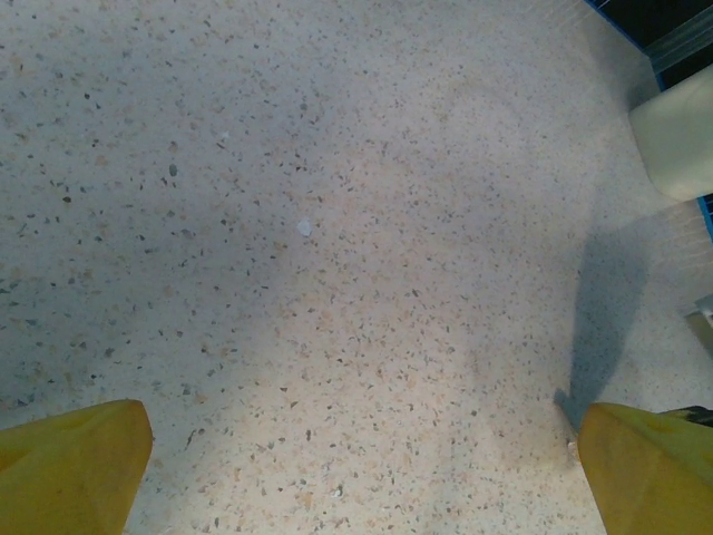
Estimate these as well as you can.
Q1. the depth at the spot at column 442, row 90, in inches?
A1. 12.5 in

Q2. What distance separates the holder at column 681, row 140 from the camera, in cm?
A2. 50.2 cm

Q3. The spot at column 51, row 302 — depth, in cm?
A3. 14.4 cm

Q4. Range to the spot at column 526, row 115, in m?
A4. 0.384 m

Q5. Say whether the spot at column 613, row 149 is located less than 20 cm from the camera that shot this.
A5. No

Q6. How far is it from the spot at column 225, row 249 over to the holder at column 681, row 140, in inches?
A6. 21.9 in

